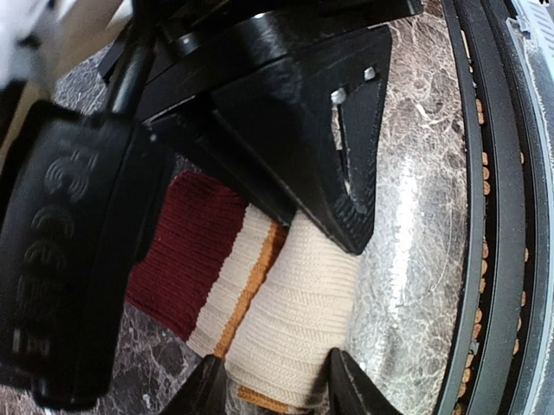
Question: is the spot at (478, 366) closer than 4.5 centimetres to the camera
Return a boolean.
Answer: false

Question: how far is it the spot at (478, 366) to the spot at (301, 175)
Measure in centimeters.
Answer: 13.2 centimetres

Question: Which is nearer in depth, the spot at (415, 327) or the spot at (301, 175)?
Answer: the spot at (301, 175)

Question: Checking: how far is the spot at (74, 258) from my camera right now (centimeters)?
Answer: 3.3 centimetres

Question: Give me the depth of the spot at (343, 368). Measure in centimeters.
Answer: 7.4 centimetres

